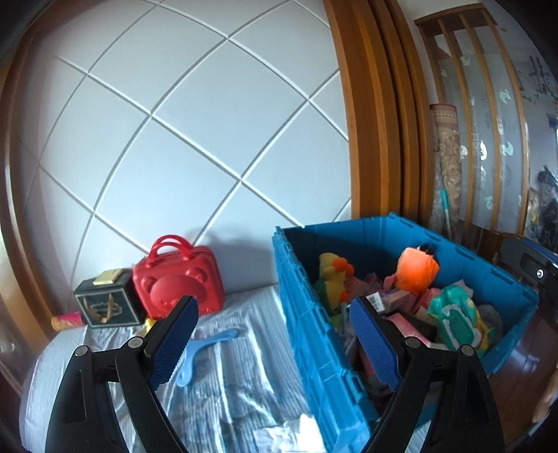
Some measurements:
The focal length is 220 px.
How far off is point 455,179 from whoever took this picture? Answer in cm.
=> Roughly 83.6 centimetres from the viewpoint.
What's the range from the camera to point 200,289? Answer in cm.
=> Estimated at 63.0 centimetres.
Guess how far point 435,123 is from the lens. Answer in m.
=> 0.784 metres, roughly.
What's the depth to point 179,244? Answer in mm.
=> Roughly 607 millimetres.
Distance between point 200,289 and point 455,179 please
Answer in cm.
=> About 132.9 centimetres.
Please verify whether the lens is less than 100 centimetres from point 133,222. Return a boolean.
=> True
